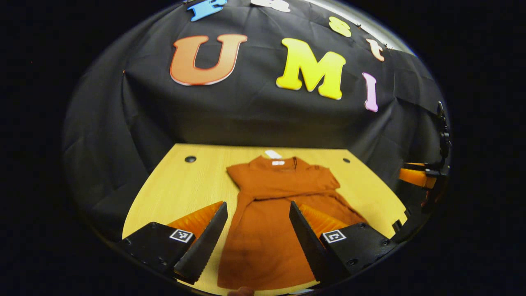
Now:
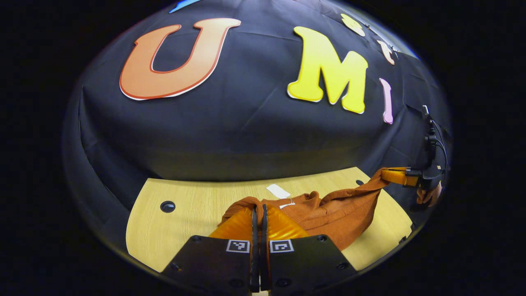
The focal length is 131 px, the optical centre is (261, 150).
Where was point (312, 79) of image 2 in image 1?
[293, 74]
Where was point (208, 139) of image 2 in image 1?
[226, 110]
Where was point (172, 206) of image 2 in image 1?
[193, 158]
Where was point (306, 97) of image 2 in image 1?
[289, 86]
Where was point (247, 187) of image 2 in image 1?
[250, 150]
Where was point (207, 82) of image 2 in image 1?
[229, 77]
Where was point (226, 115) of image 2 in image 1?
[238, 96]
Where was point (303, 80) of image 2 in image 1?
[287, 75]
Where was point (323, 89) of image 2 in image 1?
[301, 81]
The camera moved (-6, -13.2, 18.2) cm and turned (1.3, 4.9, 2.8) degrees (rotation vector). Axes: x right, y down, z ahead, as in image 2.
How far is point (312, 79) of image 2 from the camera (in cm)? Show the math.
Match in image 1: (293, 74)
Lens distortion: too large to triangulate
Depth by eye: about 28.6 cm
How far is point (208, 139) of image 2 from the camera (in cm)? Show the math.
Match in image 1: (226, 110)
Lens distortion: too large to triangulate
Depth by eye: about 30.4 cm
